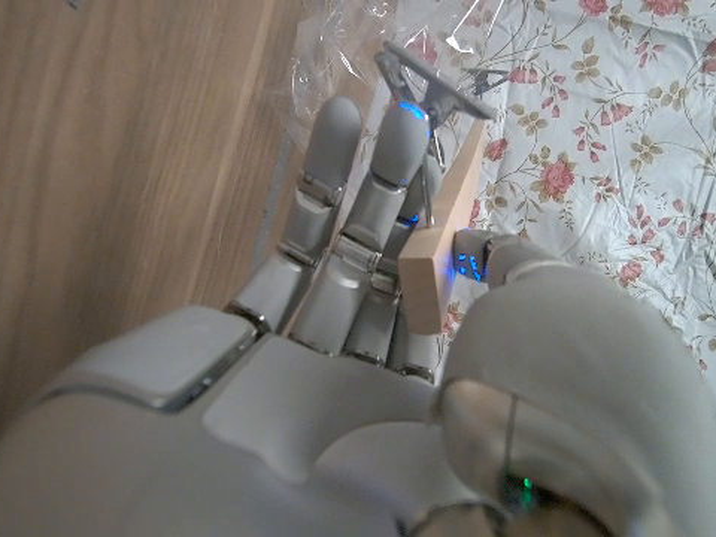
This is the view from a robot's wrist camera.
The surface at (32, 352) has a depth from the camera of 175 millimetres.
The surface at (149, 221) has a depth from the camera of 221 millimetres.
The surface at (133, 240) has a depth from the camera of 213 millimetres.
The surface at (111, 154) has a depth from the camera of 188 millimetres.
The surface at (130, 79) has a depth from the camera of 188 millimetres.
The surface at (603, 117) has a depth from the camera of 568 millimetres.
